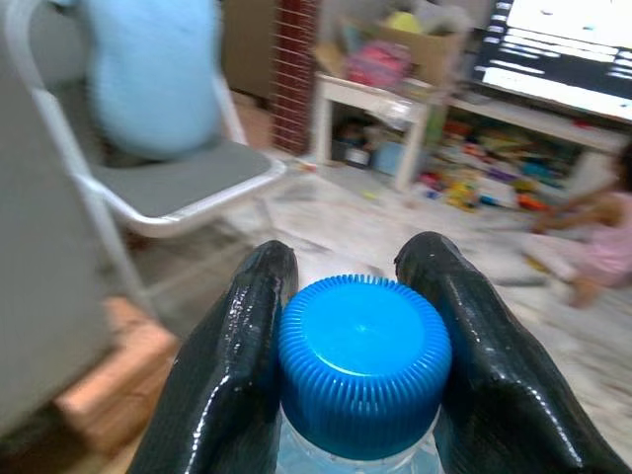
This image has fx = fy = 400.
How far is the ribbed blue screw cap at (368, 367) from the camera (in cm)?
6.3
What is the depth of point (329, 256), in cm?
136.9
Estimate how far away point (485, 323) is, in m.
0.06
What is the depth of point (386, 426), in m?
0.06
